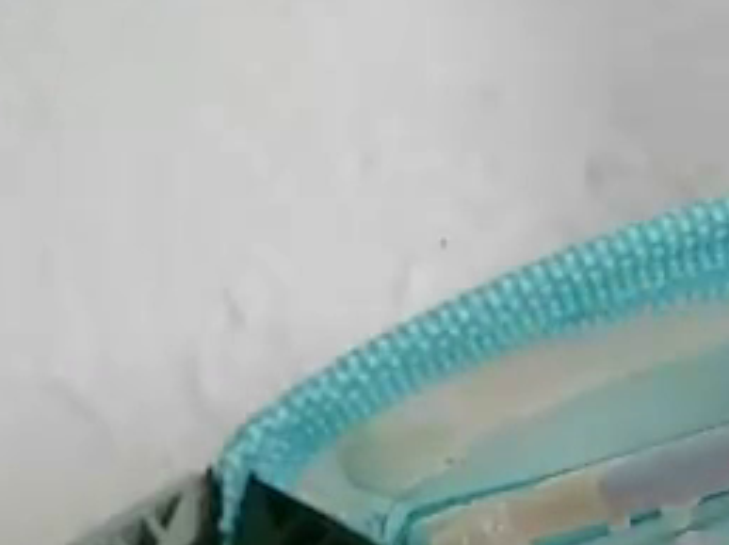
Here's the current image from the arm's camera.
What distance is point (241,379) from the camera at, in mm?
307 millimeters
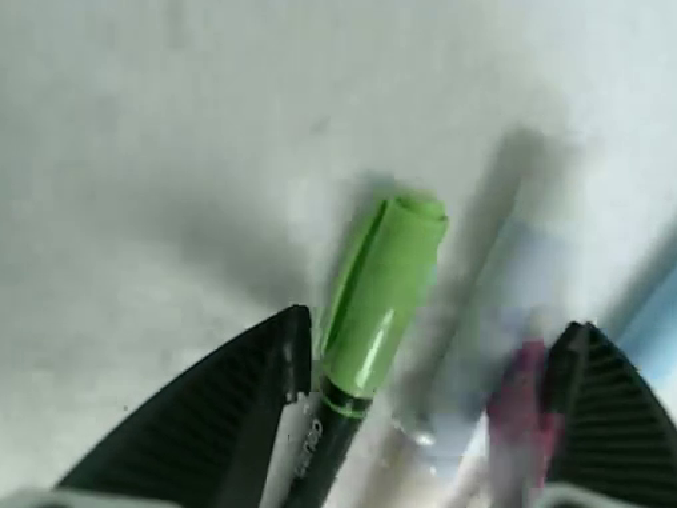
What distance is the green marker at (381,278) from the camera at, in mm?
133 millimeters
